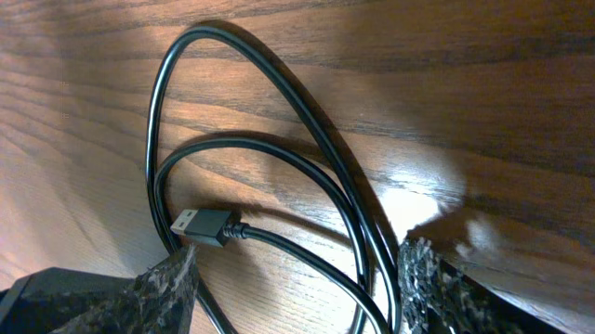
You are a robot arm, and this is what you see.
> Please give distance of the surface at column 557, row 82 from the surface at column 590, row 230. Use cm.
Around 3.4 cm
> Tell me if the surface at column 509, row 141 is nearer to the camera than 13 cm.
Yes
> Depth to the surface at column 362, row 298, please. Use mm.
Around 100 mm
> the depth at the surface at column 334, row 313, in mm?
Around 116 mm
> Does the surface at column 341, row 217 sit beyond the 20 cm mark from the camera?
No
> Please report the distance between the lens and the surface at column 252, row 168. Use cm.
Around 11.3 cm
